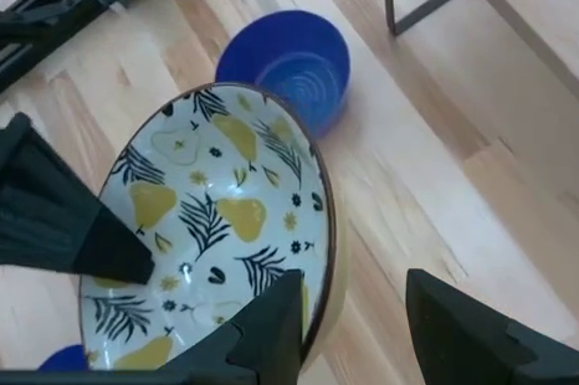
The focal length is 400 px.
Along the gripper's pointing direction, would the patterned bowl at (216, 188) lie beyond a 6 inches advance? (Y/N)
N.
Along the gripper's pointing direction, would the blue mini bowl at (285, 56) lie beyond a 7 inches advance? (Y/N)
Y.
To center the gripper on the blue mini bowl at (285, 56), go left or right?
left
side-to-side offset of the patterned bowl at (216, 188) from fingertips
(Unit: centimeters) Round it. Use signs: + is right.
-5
